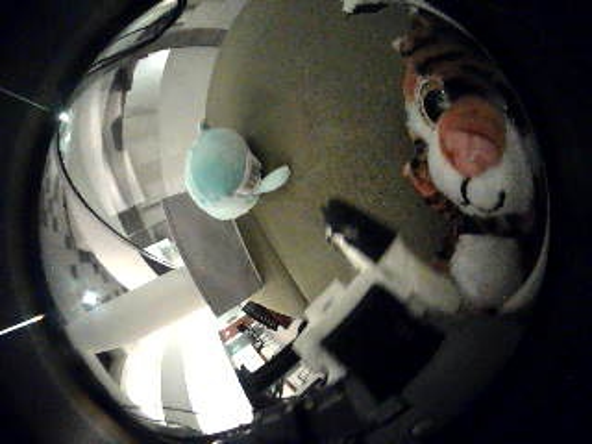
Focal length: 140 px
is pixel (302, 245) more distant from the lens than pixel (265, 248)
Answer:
no
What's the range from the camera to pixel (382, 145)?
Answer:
roughly 85 mm
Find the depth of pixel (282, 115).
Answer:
roughly 138 mm
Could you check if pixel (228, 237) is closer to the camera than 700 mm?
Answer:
yes
